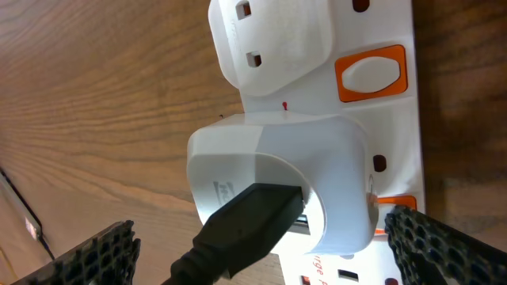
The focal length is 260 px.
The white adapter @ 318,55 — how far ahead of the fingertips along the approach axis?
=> 19 mm in the pointing direction.
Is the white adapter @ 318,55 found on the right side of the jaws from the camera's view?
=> yes
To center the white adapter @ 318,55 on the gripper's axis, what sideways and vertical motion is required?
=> You'd move 23 mm right and 62 mm up.
